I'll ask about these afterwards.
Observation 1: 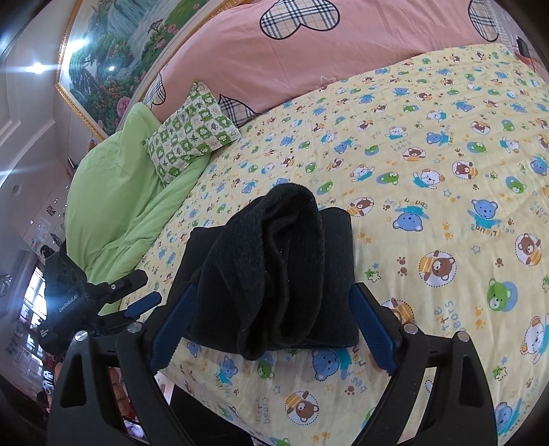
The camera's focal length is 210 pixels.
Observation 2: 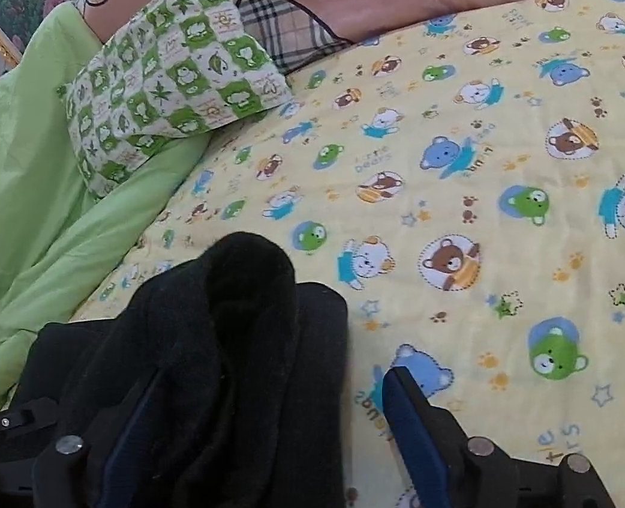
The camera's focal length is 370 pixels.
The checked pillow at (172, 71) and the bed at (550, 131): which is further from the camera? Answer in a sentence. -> Of the checked pillow at (172, 71) and the bed at (550, 131), the one farther from the camera is the checked pillow.
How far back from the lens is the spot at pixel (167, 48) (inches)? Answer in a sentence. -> As far as I can tell, the spot at pixel (167, 48) is 14.0 inches from the camera.
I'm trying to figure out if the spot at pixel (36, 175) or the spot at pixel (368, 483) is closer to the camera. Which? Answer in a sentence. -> From the camera's viewpoint, the closer of the spot at pixel (36, 175) and the spot at pixel (368, 483) is the spot at pixel (368, 483).
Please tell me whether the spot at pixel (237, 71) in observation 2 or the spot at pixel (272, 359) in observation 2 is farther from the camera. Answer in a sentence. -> Between the spot at pixel (237, 71) in observation 2 and the spot at pixel (272, 359) in observation 2, the more distant from the lens is the spot at pixel (237, 71) in observation 2.
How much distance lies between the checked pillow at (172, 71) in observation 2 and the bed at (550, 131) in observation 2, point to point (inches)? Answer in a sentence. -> Taking depth into account, the checked pillow at (172, 71) in observation 2 and the bed at (550, 131) in observation 2 are 14.6 inches apart.
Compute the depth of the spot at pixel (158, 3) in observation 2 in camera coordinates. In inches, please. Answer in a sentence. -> The spot at pixel (158, 3) in observation 2 appears at a camera distance of 13.6 inches.
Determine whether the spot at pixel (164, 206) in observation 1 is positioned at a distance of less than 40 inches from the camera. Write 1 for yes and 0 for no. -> 1
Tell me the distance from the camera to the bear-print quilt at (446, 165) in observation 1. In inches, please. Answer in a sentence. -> The depth of the bear-print quilt at (446, 165) in observation 1 is 6.5 inches.
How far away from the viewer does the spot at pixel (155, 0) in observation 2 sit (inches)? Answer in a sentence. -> The distance from the camera to the spot at pixel (155, 0) in observation 2 comes out to 13.7 inches.
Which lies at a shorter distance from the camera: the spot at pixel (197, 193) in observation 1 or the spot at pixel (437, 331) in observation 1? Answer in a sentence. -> Between the spot at pixel (197, 193) in observation 1 and the spot at pixel (437, 331) in observation 1, the one more in the foreground is the spot at pixel (437, 331) in observation 1.
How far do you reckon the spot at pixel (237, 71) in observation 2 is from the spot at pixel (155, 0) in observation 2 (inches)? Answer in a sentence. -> The actual distance between the spot at pixel (237, 71) in observation 2 and the spot at pixel (155, 0) in observation 2 is close to 6.4 inches.
